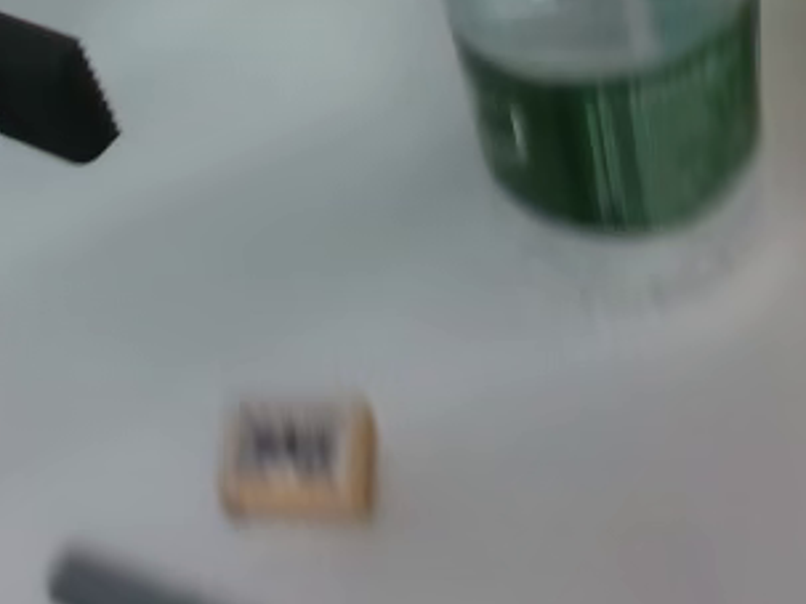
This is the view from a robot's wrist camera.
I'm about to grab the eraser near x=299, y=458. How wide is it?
About 3.2 centimetres
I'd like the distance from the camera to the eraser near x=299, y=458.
About 34.8 centimetres
